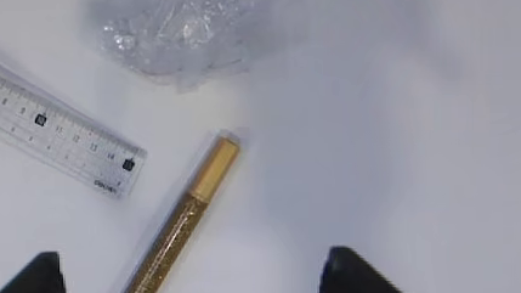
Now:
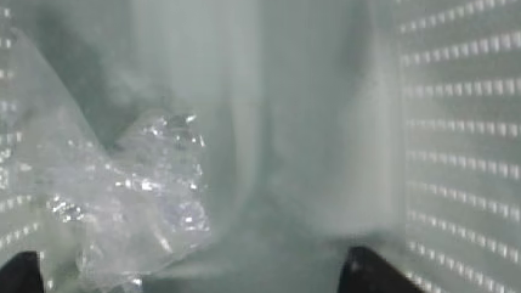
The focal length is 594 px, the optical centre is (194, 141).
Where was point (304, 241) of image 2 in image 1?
out of view
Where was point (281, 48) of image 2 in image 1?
out of view
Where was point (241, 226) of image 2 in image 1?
out of view
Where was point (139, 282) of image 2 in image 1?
out of view
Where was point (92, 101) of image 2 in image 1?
out of view
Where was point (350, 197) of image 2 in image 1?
out of view
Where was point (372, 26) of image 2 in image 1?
out of view
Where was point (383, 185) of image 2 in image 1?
out of view
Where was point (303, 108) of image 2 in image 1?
out of view
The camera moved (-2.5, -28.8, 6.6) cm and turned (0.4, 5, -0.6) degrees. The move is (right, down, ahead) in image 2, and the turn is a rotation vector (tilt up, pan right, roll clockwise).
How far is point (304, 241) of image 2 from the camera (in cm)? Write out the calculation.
Match in image 1: out of view, so can't triangulate
Estimated depth ≈ 21.4 cm
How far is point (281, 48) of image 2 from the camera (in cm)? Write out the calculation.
Match in image 1: out of view, so can't triangulate
Estimated depth ≈ 21.0 cm
